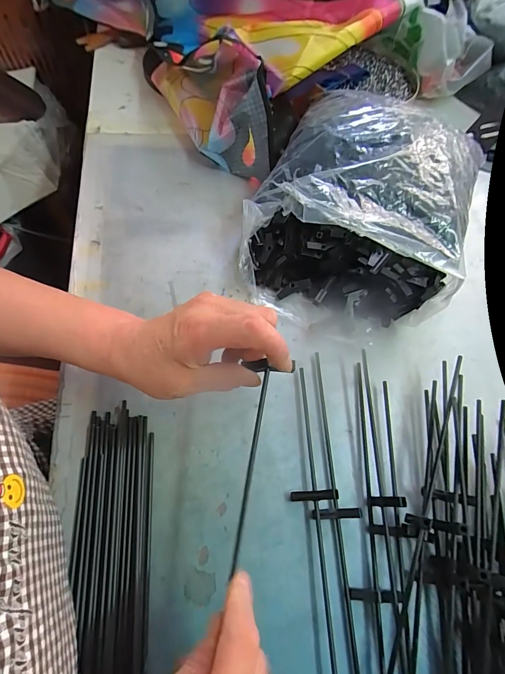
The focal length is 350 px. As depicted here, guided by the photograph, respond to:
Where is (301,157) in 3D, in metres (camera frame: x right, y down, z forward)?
(0.056, -0.206, 0.397)

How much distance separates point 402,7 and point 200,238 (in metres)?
0.443

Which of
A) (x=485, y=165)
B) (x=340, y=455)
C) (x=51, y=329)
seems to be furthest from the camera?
(x=485, y=165)

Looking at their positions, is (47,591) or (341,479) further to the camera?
(341,479)

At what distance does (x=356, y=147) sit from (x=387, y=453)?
0.324m

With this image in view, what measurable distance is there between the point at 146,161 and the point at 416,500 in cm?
51.2

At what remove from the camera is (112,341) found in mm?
252

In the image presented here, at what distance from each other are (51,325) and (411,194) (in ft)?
1.133

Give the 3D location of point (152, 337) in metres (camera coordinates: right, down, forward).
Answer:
(-0.067, 0.001, 0.234)

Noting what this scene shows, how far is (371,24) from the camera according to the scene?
46.3cm

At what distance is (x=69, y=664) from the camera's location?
0.208m

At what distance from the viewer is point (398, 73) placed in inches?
22.17

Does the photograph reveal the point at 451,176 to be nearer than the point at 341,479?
No

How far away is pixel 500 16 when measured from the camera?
54.0cm

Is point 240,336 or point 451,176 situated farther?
point 451,176

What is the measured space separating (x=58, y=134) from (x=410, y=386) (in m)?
0.830

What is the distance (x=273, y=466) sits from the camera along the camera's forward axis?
318 millimetres

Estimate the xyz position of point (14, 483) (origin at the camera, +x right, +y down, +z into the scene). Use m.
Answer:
(-0.135, 0.083, 0.195)

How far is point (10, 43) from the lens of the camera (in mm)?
665

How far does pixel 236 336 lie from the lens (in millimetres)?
210

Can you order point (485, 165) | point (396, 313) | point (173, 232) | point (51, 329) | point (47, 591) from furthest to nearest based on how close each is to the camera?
point (485, 165), point (173, 232), point (396, 313), point (51, 329), point (47, 591)

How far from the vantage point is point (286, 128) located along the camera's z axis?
50.5 centimetres

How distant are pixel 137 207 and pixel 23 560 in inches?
14.84
